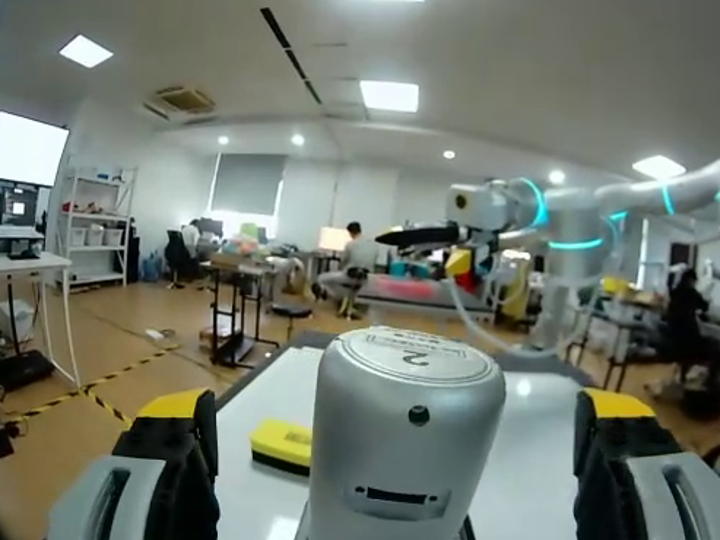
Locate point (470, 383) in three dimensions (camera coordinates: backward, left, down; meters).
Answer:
(-0.059, -0.023, 0.024)

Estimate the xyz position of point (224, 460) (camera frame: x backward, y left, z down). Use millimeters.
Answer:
(-245, 142, 188)

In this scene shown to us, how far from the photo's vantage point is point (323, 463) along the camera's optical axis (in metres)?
0.065

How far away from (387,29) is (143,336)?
318.3cm

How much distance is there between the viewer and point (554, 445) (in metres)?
0.296

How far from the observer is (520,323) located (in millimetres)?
4180

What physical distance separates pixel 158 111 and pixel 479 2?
435.0cm

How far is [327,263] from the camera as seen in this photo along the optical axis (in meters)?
4.715

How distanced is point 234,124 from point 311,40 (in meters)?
2.263

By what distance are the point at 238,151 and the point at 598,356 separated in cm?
624.7

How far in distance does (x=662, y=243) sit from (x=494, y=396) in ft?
18.897

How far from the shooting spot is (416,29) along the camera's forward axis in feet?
5.813

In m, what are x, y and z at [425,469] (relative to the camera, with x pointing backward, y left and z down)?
(-0.054, -0.012, 0.042)

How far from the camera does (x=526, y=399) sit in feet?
1.463

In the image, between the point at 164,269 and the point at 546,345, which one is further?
the point at 164,269

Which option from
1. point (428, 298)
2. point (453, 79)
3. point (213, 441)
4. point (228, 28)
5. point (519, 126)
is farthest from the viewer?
point (519, 126)

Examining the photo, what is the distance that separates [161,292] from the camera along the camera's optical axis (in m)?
3.742

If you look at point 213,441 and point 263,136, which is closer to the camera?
point 213,441

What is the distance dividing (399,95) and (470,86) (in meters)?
0.776

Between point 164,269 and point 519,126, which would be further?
point 164,269

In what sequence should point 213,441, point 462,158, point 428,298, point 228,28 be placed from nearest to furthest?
1. point 213,441
2. point 428,298
3. point 228,28
4. point 462,158

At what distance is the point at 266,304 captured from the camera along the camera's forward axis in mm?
3491

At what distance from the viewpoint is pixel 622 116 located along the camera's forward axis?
1.934 metres
